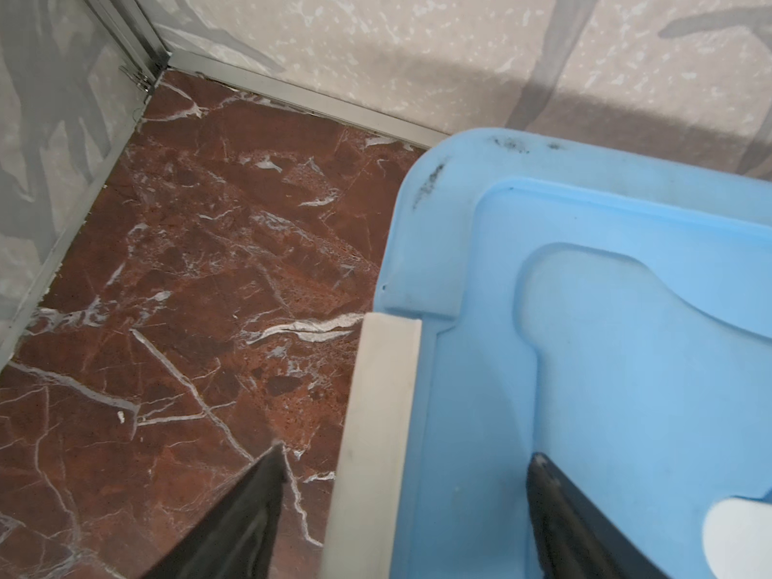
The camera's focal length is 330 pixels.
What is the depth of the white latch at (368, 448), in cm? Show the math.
Real size ≈ 1.8 cm
Opposite edges: (340, 444), (405, 454)
Size in pixels = √((405 − 340)² + (454 − 444)²) = 66 px
Depth = focal length × real size / size in pixels = 330 × 1.8 / 66 = 9.0 cm
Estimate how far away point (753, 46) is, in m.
0.215
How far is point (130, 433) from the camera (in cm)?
24.8
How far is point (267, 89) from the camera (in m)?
0.336
